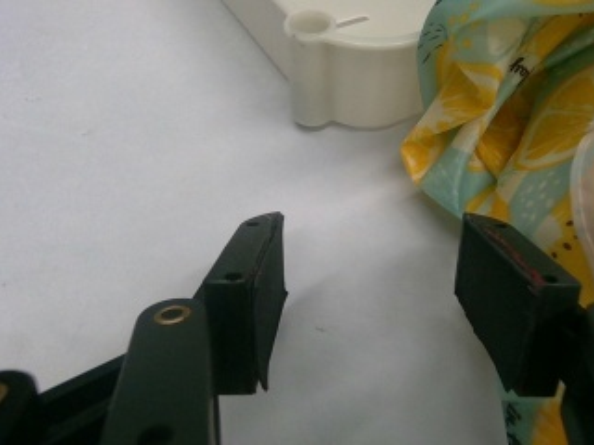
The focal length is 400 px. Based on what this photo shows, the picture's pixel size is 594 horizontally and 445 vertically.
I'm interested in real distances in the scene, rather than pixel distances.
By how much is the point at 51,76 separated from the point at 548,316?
198mm

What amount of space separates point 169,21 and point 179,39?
1.7 cm

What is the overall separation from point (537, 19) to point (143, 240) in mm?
125

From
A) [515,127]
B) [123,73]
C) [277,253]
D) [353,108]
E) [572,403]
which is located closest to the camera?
[572,403]

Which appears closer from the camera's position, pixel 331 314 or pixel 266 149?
pixel 331 314

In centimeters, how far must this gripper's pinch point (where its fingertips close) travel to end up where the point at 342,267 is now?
1.1

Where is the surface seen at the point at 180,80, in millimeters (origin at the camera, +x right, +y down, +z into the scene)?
(-48, -59, 172)

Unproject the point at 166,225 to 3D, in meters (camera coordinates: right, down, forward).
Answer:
(-0.041, 0.001, 0.131)

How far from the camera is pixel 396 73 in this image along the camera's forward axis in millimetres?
128

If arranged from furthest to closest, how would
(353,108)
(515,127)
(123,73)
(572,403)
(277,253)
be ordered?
(123,73) > (353,108) > (515,127) > (277,253) > (572,403)

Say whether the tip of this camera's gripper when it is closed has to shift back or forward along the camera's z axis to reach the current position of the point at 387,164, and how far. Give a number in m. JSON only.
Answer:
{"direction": "forward", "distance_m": 0.030}

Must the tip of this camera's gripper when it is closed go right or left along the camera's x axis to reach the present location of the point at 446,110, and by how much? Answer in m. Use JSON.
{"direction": "right", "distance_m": 0.023}

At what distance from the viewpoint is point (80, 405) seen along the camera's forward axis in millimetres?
61

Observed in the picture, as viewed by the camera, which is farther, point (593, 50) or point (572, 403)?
point (593, 50)

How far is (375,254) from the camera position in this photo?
0.398 ft

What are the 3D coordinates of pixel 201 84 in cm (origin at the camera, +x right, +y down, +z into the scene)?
(-3.9, -5.7, 17.0)

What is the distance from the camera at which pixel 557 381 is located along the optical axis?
6.7cm

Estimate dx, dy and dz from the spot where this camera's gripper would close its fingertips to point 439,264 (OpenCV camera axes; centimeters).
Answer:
(2.3, 0.5, 0.6)

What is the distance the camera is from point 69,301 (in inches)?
4.62

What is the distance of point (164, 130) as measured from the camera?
0.155 metres

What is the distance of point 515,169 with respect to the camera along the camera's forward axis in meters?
0.107

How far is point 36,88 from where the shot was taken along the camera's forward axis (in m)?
0.172

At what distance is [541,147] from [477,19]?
0.038 metres

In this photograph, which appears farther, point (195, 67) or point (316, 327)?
point (195, 67)

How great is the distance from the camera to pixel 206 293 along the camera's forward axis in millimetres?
69

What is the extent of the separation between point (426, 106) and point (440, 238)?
0.043 metres

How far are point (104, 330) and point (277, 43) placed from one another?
0.383 feet
